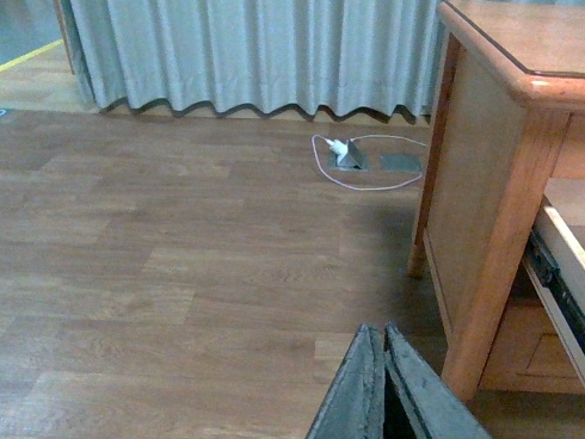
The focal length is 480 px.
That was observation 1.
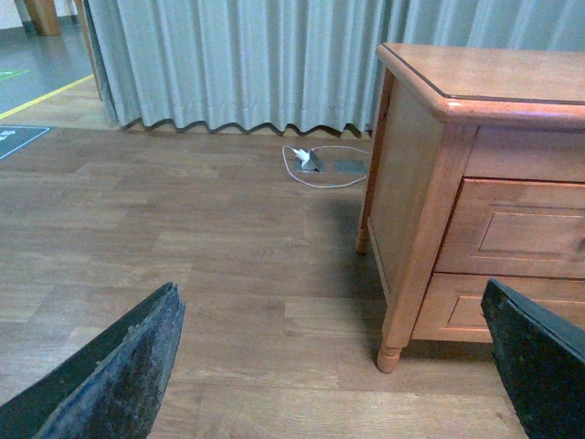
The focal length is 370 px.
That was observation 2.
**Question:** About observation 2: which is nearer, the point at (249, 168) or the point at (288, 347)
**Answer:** the point at (288, 347)

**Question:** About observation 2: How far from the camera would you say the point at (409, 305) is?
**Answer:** 57.0 centimeters

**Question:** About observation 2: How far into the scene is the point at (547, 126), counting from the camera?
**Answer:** 38.9 centimeters

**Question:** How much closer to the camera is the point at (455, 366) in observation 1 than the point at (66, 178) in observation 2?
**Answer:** 74.5 centimeters

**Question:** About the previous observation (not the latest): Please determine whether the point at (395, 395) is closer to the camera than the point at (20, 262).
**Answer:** yep

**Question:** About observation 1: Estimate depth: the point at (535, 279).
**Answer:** 45.2 centimeters

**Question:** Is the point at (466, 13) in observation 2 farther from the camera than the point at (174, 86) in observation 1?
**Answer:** nope

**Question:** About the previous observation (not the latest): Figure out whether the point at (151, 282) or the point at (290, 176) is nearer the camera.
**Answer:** the point at (151, 282)

